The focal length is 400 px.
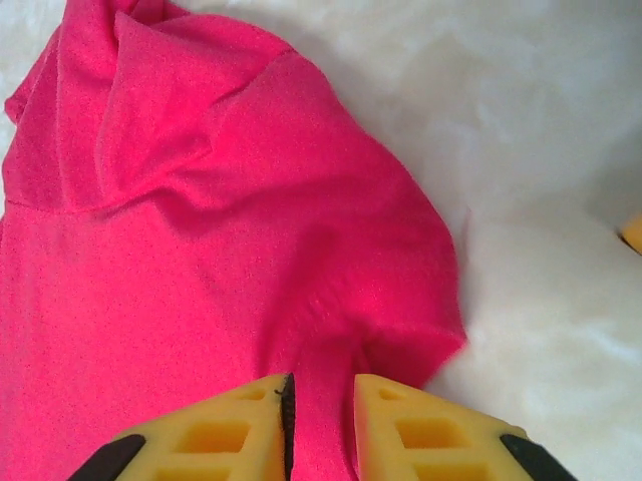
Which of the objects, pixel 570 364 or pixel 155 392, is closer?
pixel 570 364

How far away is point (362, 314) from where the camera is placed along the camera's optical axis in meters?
0.141

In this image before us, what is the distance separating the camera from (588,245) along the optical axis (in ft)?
0.399

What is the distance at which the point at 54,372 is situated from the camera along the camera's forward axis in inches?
8.89

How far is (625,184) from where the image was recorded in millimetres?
118

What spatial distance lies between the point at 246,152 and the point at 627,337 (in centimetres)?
14.8

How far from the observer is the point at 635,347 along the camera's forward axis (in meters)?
0.116

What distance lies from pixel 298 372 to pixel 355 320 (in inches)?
1.17

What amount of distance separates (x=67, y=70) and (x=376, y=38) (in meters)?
0.163

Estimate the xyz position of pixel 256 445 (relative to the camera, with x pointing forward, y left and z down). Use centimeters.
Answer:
(6.1, 1.0, 3.1)

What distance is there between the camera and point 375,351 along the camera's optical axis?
140mm

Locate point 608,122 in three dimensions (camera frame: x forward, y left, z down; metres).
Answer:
(0.120, -0.089, -0.038)

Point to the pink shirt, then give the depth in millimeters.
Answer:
(321,401), 141 millimeters

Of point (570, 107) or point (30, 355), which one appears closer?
point (570, 107)

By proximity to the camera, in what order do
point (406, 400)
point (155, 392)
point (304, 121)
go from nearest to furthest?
1. point (406, 400)
2. point (304, 121)
3. point (155, 392)

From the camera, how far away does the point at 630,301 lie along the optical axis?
0.382 ft

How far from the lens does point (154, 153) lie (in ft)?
0.620

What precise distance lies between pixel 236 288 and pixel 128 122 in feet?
0.324
